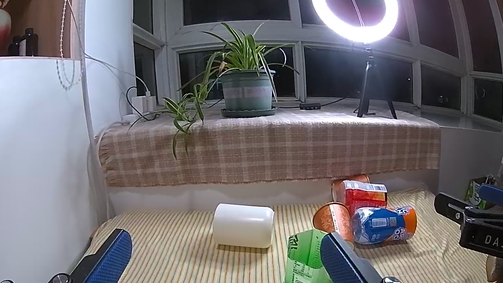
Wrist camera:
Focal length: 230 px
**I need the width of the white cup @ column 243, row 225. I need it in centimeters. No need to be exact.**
It measures about 7cm.

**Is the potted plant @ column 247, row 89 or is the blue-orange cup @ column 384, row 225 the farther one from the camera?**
The potted plant is further.

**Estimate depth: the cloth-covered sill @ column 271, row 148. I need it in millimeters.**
Around 481mm.

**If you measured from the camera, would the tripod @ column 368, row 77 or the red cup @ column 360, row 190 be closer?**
Pretty sure it's the red cup.

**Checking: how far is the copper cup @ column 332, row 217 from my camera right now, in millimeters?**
Roughly 340mm.

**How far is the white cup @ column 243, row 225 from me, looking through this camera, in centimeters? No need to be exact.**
Roughly 36cm from the viewpoint.

